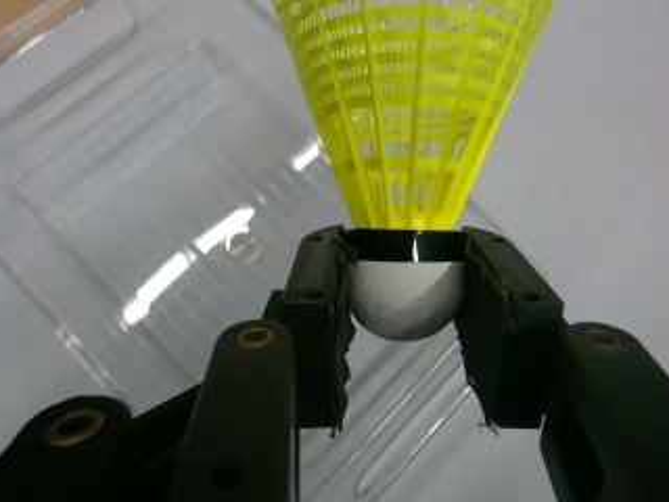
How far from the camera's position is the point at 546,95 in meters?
0.298

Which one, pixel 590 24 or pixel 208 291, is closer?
pixel 208 291

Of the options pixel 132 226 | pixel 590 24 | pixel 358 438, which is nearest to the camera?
pixel 358 438

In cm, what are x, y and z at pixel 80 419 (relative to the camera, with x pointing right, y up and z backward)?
(-3.3, -2.2, -6.0)

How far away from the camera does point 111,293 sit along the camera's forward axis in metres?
0.261

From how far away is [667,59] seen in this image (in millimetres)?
309

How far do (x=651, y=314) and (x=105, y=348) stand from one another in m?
0.320

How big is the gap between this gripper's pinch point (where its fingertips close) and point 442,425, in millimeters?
170

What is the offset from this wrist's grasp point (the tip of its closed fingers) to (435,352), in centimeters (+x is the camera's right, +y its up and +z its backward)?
(4.3, -5.1, -14.5)

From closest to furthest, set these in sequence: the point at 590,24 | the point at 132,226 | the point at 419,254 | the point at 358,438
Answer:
the point at 419,254, the point at 358,438, the point at 132,226, the point at 590,24

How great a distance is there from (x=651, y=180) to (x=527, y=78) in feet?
0.349

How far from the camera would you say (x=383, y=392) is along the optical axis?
0.828 ft

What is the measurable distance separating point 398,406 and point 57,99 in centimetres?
27.4

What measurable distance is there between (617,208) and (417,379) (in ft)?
0.563

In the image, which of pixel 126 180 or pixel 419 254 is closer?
pixel 419 254

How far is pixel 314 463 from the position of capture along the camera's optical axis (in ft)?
0.798

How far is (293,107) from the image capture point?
0.289 m

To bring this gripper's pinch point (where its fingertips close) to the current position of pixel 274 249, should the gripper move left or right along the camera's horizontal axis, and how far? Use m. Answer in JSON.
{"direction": "left", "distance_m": 0.050}

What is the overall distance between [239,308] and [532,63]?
0.252 metres

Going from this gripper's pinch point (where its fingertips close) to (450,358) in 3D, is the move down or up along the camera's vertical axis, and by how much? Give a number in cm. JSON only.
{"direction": "down", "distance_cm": 5.4}

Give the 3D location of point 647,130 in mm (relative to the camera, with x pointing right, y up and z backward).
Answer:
(213, 82, -295)

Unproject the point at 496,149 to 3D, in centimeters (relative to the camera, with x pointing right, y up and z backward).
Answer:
(10.5, 6.6, -28.8)

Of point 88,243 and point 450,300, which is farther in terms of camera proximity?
point 88,243

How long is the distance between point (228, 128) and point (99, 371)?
15.7 cm

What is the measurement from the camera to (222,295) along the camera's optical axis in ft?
0.859

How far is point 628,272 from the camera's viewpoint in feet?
0.894

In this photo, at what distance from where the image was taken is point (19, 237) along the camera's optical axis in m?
0.266
